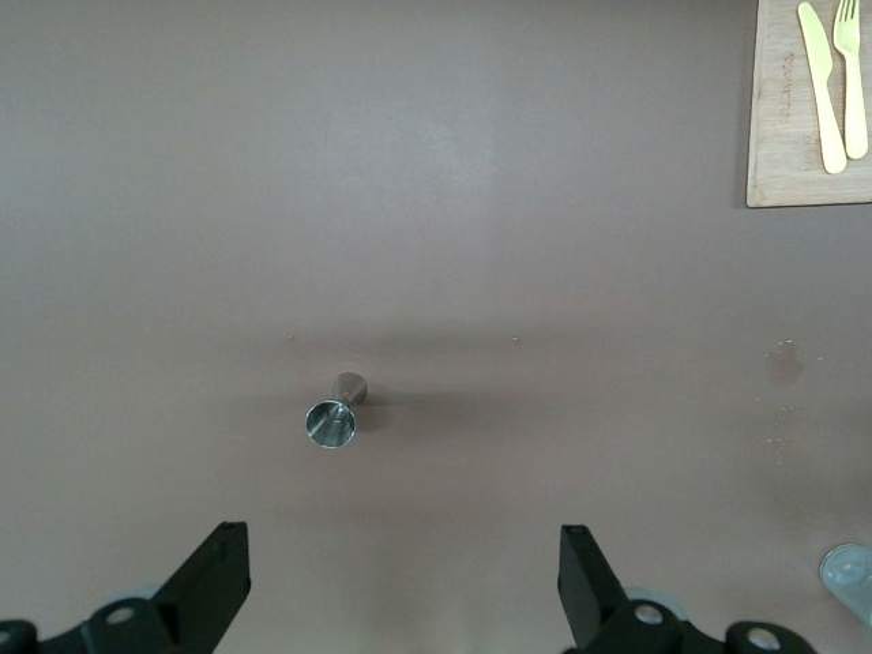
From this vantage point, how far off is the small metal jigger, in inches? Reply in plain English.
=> Looks like 20.1in.
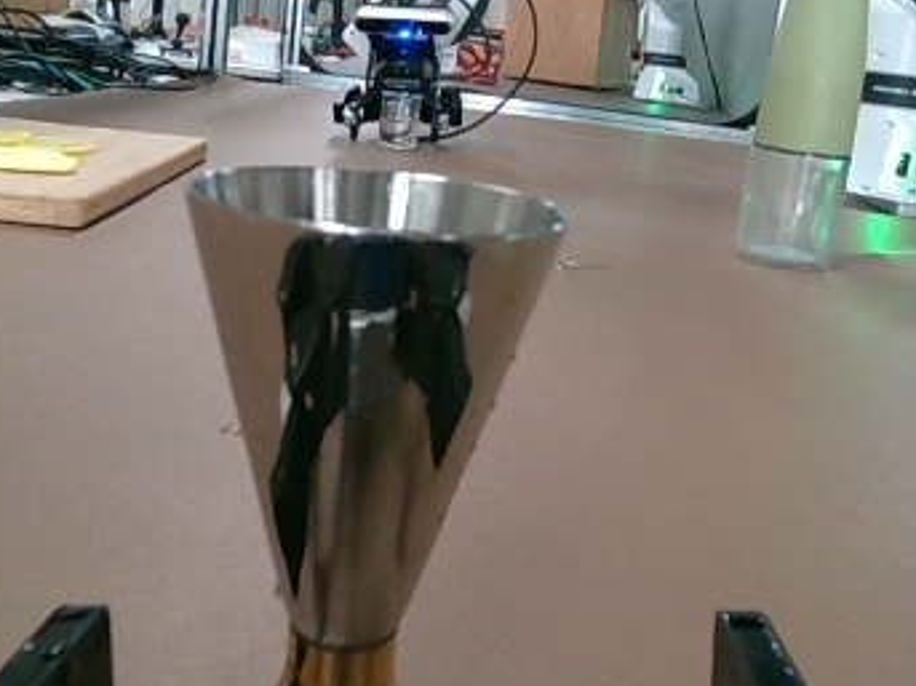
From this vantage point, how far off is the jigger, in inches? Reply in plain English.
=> Looks like 4.3in.
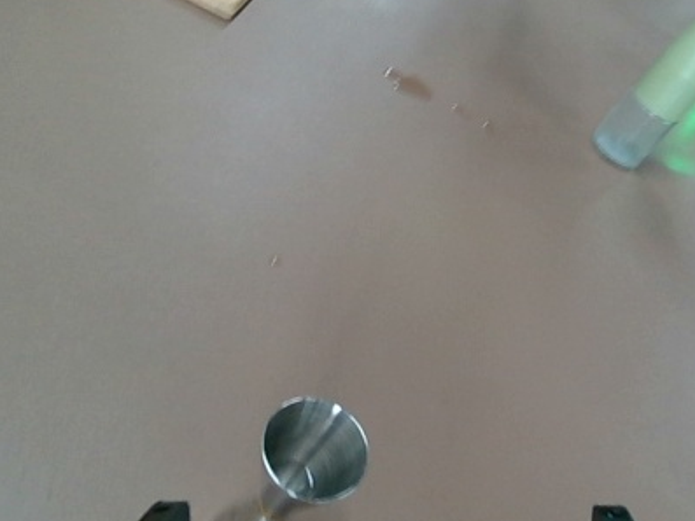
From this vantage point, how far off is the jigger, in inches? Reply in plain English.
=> Looks like 12.5in.
